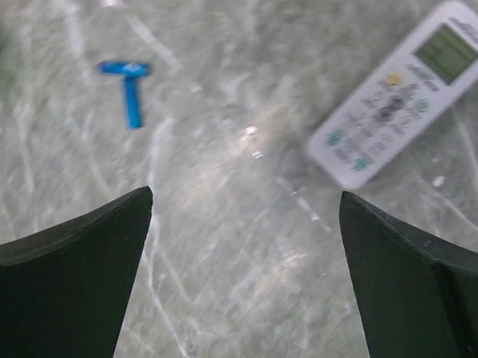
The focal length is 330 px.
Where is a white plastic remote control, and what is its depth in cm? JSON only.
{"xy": [454, 47], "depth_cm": 20.0}
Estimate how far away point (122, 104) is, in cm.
28.2
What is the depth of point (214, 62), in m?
0.258
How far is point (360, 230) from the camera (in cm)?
12.1
